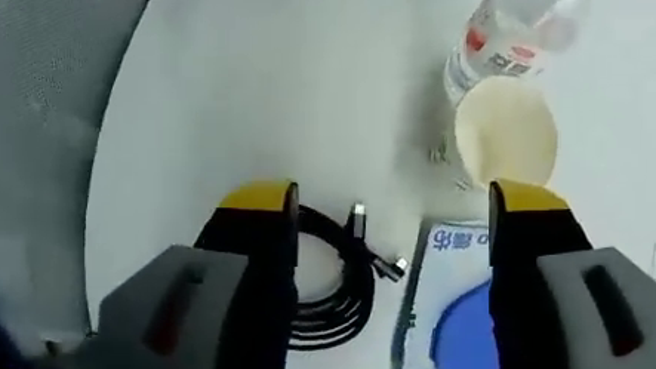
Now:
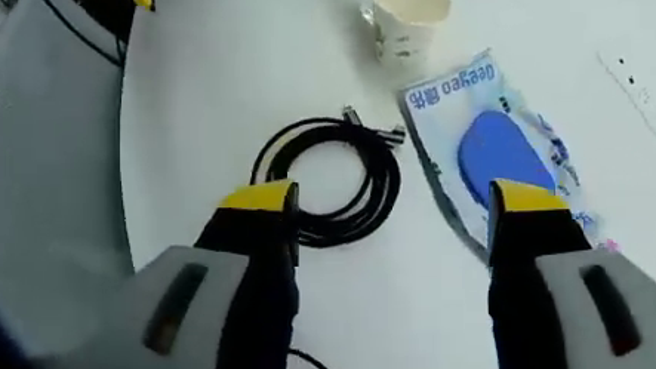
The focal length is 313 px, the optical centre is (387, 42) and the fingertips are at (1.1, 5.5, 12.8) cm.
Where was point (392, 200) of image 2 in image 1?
[354, 333]
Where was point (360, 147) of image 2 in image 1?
[348, 263]
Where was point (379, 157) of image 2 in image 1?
[359, 283]
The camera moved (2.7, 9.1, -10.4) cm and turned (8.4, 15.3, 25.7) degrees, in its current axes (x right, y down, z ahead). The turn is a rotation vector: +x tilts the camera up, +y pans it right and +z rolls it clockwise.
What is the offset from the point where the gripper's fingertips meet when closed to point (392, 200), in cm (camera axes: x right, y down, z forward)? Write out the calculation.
Same point in image 1: (354, 333)
Lens distortion: too large to triangulate
Depth by eye ≈ 21.6 cm
Right of the camera ≈ 0.4 cm
Down from the camera ≈ 12.0 cm
Offset = (right, down, depth) − fingertips = (0.4, 12.0, 21.6) − (1.1, 5.5, 12.8) = (-0.7, 6.5, 8.8) cm
Between the fingers? no
